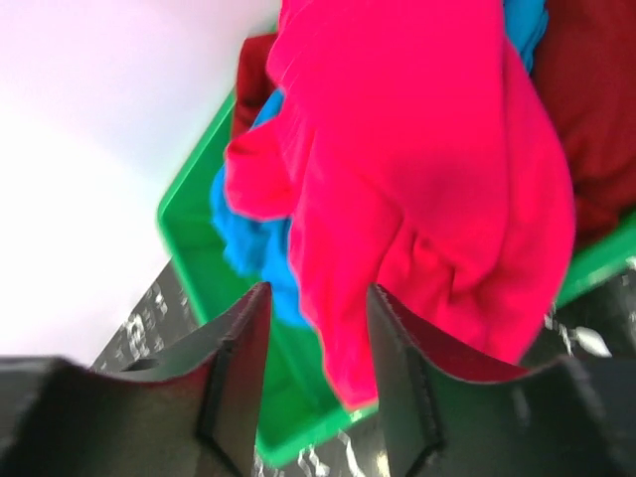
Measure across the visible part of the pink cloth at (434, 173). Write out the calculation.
True span ≈ 15.7 cm
Edge pixels: (276, 218), (557, 139)
Span in pixels = √((557 − 276)² + (218 − 139)²) = 292 px
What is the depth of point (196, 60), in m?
0.272
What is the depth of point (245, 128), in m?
0.281
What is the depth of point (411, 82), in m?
0.166
